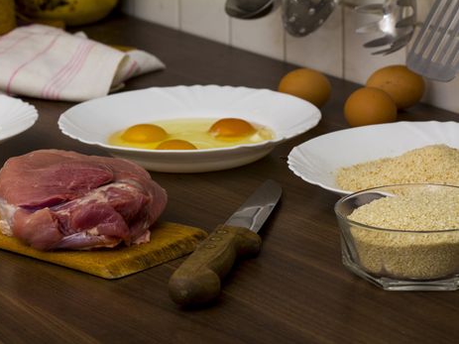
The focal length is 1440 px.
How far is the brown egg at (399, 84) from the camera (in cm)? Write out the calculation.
Edges: (376, 70), (419, 101)
Actual span ≈ 5.4 cm
Apparent span = √((419 − 376)² + (101 − 70)²) = 53 px
Distance from the camera = focal length × actual span ÷ apparent span = 1440 × 5.4 ÷ 53 = 146.7 cm
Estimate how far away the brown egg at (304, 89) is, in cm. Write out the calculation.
Edges: (283, 76), (330, 95)
Actual span ≈ 5.2 cm
Apparent span = √((330 − 283)² + (95 − 76)²) = 51 px
Distance from the camera = focal length × actual span ÷ apparent span = 1440 × 5.2 ÷ 51 = 146.8 cm
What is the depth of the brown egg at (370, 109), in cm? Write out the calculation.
Edges: (343, 106), (396, 107)
Actual span ≈ 5.2 cm
Apparent span = √((396 − 343)² + (107 − 106)²) = 53 px
Distance from the camera = focal length × actual span ÷ apparent span = 1440 × 5.2 ÷ 53 = 141.3 cm
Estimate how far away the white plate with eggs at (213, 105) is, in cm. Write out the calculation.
Edges: (58, 125), (317, 125)
Actual span ≈ 25.2 cm
Apparent span = 317 − 58 = 259 px
Distance from the camera = focal length × actual span ÷ apparent span = 1440 × 25.2 ÷ 259 = 140.1 cm
